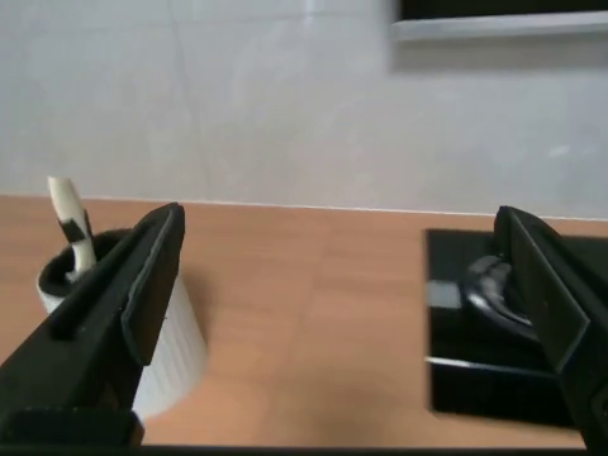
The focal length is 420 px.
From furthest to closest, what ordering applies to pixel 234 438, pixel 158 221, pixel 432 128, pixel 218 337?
pixel 432 128
pixel 218 337
pixel 234 438
pixel 158 221

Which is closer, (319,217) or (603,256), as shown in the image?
(603,256)

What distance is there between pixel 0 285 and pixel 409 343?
768 mm

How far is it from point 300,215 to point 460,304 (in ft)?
1.341

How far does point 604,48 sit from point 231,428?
2.747 feet

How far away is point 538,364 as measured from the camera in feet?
1.740

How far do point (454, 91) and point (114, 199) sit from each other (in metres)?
0.863

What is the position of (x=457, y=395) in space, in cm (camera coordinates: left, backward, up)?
(-19.0, -50.5, -20.7)

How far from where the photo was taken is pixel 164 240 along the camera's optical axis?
0.111 m

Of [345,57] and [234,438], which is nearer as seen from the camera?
[234,438]

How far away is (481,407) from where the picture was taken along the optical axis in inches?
19.24

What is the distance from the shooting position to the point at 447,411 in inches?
19.22

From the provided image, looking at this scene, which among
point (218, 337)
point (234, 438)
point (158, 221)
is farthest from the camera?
point (218, 337)

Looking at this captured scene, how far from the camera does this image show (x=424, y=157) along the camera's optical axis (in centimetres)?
85.6

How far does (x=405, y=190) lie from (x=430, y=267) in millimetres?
239

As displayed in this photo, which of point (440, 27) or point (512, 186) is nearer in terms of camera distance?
point (440, 27)

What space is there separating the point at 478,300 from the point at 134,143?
2.705 ft

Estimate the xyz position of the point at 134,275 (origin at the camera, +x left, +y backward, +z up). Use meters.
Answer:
(0.039, -0.096, -0.011)

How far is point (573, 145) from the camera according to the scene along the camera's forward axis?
2.568 ft

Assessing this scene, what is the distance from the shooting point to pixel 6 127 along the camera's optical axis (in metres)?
1.054

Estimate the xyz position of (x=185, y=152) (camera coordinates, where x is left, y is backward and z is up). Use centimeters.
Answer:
(27.7, -97.4, 17.7)

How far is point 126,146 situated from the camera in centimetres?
100.0

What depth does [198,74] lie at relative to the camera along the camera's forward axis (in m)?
0.865
